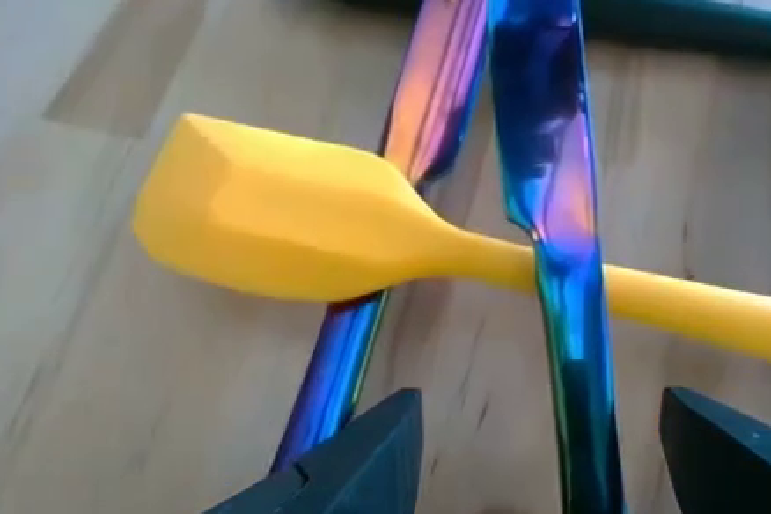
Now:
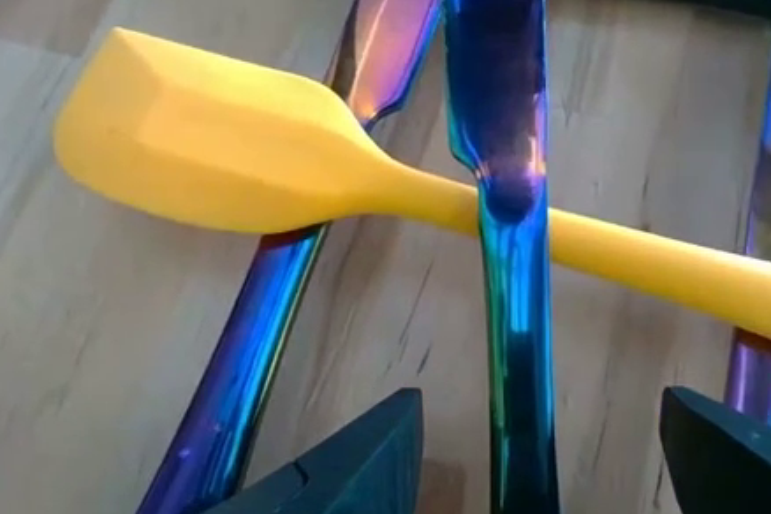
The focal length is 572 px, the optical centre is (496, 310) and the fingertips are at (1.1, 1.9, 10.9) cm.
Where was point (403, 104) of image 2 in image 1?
[453, 168]
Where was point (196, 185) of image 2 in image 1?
[263, 257]
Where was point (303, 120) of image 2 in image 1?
[361, 191]
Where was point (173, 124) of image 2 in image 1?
[241, 202]
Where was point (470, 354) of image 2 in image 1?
[529, 402]
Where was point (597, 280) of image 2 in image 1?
[644, 329]
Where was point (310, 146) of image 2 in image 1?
[369, 215]
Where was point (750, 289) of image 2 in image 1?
out of view
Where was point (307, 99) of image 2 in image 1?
[364, 171]
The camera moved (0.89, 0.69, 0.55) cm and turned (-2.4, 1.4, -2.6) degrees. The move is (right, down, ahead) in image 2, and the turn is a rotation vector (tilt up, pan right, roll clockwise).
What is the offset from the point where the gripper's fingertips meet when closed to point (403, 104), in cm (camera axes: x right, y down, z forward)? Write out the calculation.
In image 1: (453, 168)
Lens distortion: small
Corrected for the turn = (453, 168) rotated by (2.4, -1.4, 2.6) degrees = (445, 140)
Disparity in x = 445 - 403 = 42 px
Pixels from centre = 445 - 496 = -51 px
Depth = (focal length * move right - pixels from centre * move ahead) / disparity = (572 * 0.89 - (-51) * 0.55) / 42 = (509.08 - (-28.05)) / 42 = 537.13 / 42 = 12.8 cm
Right of the camera = (x - centre x) * depth / focal length = (403 - 496) * 12.8 / 572 = -2.1 cm
Down from the camera = (y - centre y) * depth / focal length = (104 - 310) * 12.8 / 572 = -4.6 cm
Offset = (right, down, depth) - fingertips = (-2.1, -4.6, 12.8) - (1.1, 1.9, 10.9) = (-3.2, -6.5, 1.9) cm
Between the fingers? no
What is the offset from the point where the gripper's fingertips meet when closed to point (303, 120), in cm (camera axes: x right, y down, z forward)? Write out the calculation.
In image 1: (361, 191)
Lens distortion: small
Corrected for the turn = (361, 191) rotated by (2.4, -1.4, 2.6) degrees = (351, 159)
Disparity in x = 351 - 303 = 48 px
Pixels from centre = 351 - 496 = -145 px
Depth = (focal length * move right - pixels from centre * move ahead) / disparity = (572 * 0.89 - (-145) * 0.55) / 48 = (509.08 - (-79.75)) / 48 = 588.83 / 48 = 12.3 cm
Right of the camera = (x - centre x) * depth / focal length = (303 - 496) * 12.3 / 572 = -4.2 cm
Down from the camera = (y - centre y) * depth / focal length = (120 - 310) * 12.3 / 572 = -4.1 cm
Offset = (right, down, depth) - fingertips = (-4.2, -4.1, 12.3) - (1.1, 1.9, 10.9) = (-5.3, -6.0, 1.4) cm
Between the fingers? no
